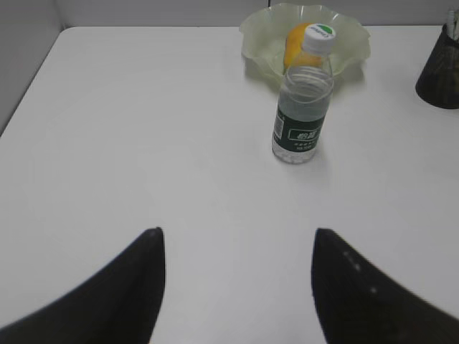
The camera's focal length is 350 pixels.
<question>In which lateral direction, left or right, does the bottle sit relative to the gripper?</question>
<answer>right</answer>
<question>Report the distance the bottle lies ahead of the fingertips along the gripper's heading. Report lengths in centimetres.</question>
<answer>27.5</answer>
